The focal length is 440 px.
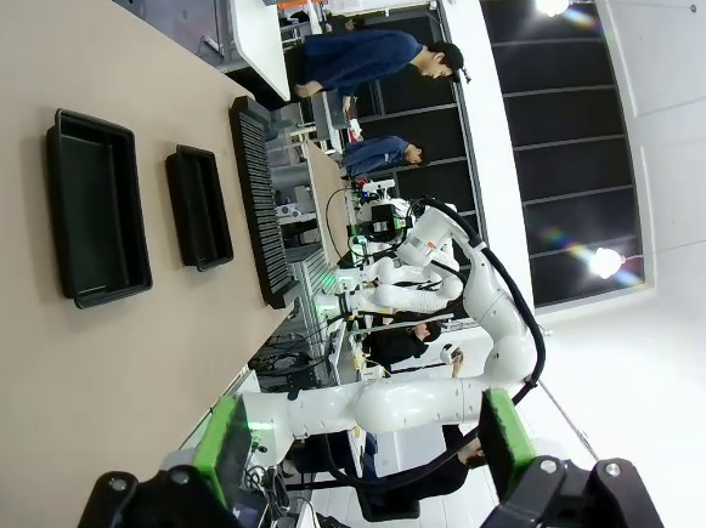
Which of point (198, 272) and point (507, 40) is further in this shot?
point (507, 40)

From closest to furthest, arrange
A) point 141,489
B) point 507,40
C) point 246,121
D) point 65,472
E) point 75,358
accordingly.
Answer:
point 141,489
point 65,472
point 75,358
point 246,121
point 507,40

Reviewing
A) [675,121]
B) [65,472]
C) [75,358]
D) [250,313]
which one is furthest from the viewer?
[675,121]

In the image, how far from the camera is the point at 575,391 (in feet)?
12.813

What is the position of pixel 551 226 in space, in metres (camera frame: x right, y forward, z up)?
(2.658, 5.484, 0.507)

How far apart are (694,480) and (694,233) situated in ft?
10.699

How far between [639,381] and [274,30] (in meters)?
4.357

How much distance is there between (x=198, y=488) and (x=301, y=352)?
7.650ft

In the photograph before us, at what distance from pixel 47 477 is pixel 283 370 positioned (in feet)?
6.218

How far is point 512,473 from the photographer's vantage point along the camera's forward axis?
0.092 m

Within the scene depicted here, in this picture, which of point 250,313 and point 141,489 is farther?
point 250,313

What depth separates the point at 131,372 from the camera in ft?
1.450

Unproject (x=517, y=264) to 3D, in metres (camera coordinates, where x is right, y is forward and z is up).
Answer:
(2.102, 5.373, 0.000)

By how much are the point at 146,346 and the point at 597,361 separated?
4887 mm

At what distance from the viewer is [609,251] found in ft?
13.139

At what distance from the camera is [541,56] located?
5022mm

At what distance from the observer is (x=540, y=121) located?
205.07 inches

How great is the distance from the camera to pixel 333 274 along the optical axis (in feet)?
8.289

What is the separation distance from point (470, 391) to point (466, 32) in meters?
5.155

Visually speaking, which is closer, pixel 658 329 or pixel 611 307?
pixel 658 329

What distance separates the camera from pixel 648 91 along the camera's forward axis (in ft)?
14.582

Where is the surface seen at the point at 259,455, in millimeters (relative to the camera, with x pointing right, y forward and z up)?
(-228, 978, -463)

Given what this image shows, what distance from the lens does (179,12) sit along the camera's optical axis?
7.564 ft
